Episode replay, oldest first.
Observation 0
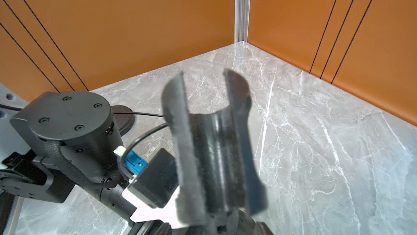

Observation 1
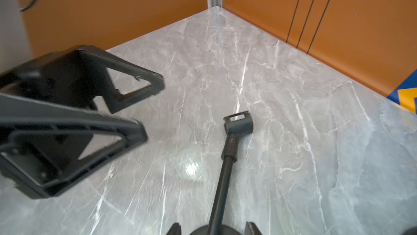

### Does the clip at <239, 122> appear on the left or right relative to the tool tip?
Right

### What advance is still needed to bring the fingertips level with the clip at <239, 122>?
193 mm

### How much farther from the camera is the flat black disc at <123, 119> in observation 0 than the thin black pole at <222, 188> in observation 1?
156 mm

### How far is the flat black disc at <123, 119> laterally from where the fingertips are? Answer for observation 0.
Left by 215 mm

